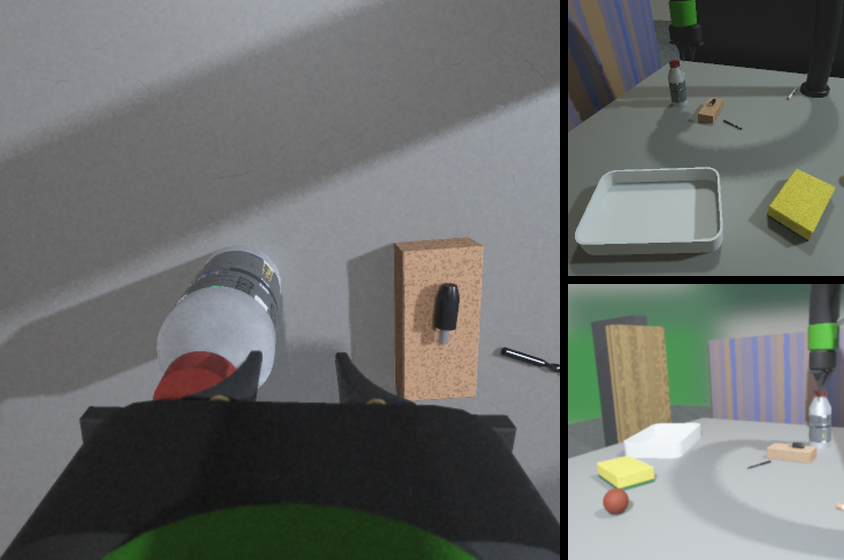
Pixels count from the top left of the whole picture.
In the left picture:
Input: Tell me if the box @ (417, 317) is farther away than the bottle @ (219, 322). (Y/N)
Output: Y
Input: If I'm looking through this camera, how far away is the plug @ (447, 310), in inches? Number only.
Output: 9.9
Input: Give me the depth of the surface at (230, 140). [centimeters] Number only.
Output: 26.4
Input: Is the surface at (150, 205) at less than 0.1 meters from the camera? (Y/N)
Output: N
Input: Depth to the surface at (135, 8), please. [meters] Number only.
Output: 0.245
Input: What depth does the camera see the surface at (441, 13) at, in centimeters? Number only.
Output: 24.0
